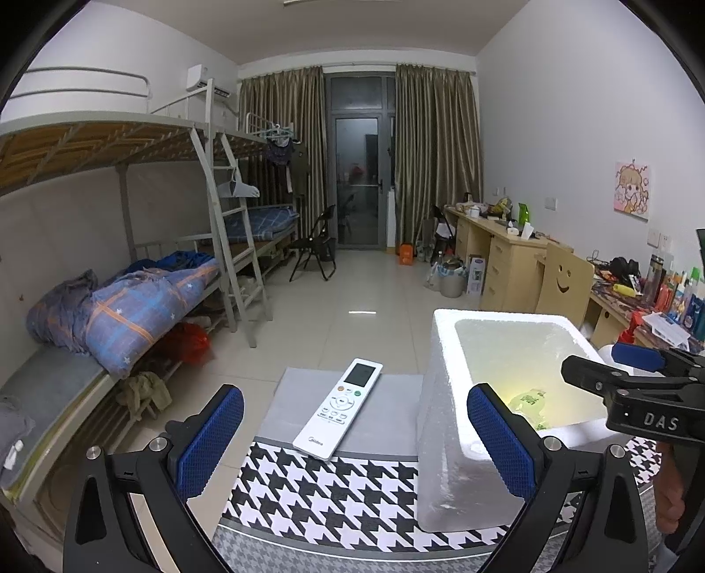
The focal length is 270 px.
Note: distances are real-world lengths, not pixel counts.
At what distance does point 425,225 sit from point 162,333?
114.79 inches

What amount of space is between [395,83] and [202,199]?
293.4 cm

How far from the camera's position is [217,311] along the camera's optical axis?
78.79 inches

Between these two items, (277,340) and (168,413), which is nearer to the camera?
(168,413)

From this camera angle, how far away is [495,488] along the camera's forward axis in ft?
0.445

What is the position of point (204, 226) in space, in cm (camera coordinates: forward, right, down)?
(269.8, -173.5, -93.4)

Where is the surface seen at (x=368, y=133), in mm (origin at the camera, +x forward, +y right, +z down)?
(3160, 194, -2364)

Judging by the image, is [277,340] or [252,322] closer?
[277,340]

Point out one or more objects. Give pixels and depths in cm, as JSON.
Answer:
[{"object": "houndstooth-patterned table", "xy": [352, 488], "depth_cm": 24.9}, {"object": "white remote", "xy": [339, 408], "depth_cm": 33.7}, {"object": "blue quilt", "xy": [131, 313], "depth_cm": 78.9}, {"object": "smiley chair", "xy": [563, 277], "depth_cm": 92.8}]

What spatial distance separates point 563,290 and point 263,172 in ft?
12.002

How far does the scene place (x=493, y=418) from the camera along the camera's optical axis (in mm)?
84

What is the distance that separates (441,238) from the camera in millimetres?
2873

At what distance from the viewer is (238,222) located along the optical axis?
2.824 m

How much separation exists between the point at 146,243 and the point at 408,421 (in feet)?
7.428

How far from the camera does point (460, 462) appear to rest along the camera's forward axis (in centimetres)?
13.0

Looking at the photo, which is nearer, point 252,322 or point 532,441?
point 532,441

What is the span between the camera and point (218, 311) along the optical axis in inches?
78.81

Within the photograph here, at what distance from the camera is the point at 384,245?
3.782 m
